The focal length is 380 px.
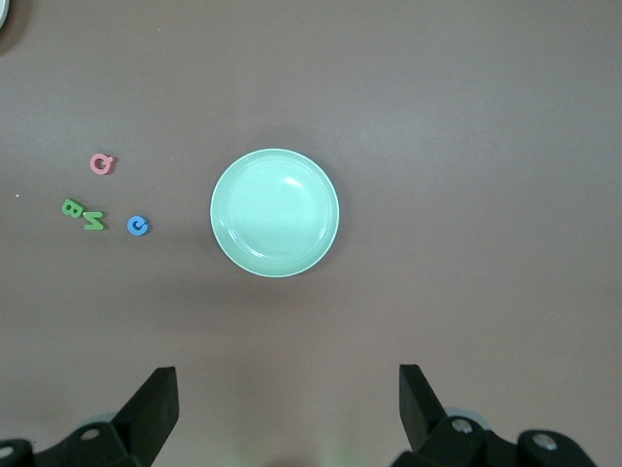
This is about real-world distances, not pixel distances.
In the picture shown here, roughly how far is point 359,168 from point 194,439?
0.552m

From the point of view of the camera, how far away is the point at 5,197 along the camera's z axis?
0.611 meters

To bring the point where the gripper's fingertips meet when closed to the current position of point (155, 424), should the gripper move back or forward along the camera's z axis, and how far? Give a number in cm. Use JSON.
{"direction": "back", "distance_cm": 3.6}

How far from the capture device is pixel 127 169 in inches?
23.52

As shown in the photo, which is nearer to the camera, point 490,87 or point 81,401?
point 490,87

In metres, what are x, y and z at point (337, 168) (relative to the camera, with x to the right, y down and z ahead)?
(0.038, -0.103, 0.588)

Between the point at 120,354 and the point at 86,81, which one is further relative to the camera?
the point at 120,354

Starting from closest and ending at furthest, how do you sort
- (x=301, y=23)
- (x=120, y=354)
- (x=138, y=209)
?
(x=301, y=23) → (x=138, y=209) → (x=120, y=354)

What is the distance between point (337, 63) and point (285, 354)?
473 mm

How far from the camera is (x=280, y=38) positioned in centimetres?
56.2

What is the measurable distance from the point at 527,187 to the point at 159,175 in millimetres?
579

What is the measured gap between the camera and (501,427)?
2.111 feet

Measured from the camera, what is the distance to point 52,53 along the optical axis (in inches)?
22.61

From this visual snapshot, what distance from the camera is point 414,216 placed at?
595 mm

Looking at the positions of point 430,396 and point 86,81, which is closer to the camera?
point 430,396

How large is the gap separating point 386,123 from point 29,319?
68.2 centimetres

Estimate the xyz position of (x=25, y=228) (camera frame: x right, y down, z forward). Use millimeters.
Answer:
(-477, -11, 617)

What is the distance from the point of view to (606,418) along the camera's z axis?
63.5cm

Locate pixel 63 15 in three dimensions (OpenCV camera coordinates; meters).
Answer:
(-0.379, -0.334, 0.566)

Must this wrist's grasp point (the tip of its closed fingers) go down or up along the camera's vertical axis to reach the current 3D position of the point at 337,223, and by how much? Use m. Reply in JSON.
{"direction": "up", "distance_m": 0.078}

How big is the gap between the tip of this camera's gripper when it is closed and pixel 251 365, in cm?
51.2

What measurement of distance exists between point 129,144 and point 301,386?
488mm

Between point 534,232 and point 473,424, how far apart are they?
1.903 ft

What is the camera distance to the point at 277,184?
0.590m

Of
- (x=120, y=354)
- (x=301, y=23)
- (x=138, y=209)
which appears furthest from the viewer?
(x=120, y=354)

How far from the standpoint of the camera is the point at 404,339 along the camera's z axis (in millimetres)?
625

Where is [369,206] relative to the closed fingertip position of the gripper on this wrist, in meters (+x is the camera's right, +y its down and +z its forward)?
(0.100, -0.104, 0.431)
